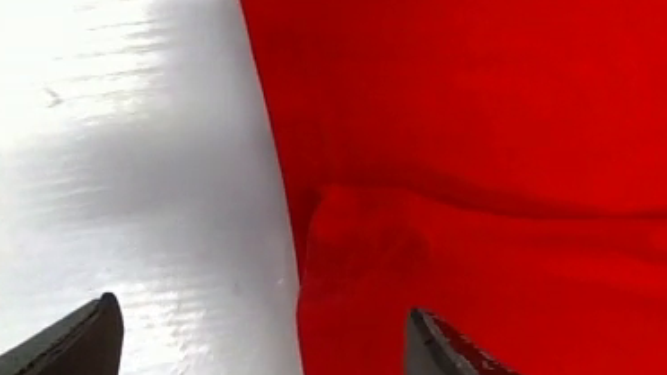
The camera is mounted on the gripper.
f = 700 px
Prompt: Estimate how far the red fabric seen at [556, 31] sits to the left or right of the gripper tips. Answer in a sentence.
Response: Lining my fingers up with the red fabric takes a sideways move of 8.8cm to the right.

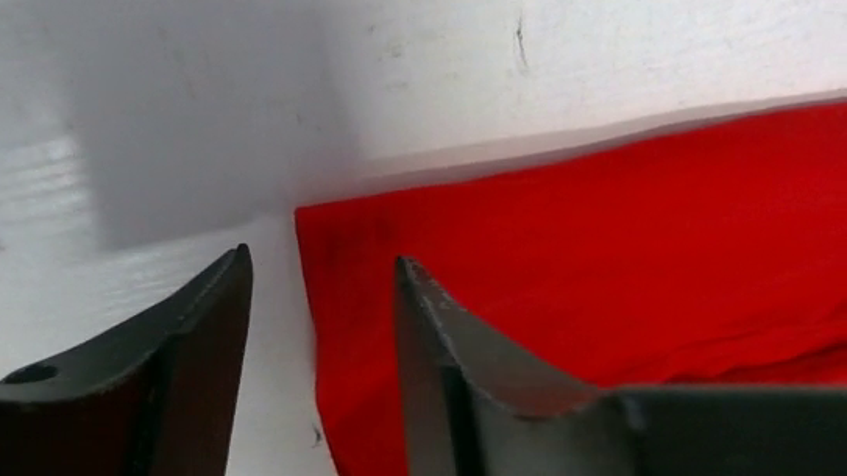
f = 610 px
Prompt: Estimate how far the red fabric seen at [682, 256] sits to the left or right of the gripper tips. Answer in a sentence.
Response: Lining my fingers up with the red fabric takes a sideways move of 13.0cm to the right.

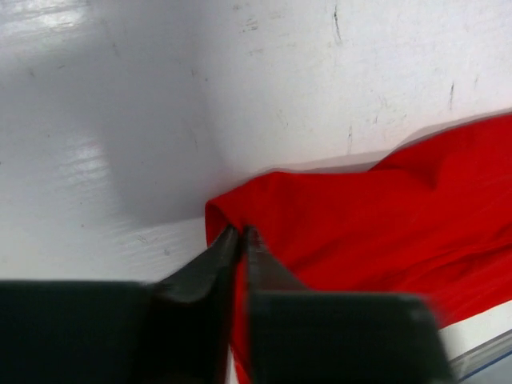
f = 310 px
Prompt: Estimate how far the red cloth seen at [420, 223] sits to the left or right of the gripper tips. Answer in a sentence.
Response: Lining my fingers up with the red cloth takes a sideways move of 11.5cm to the right.

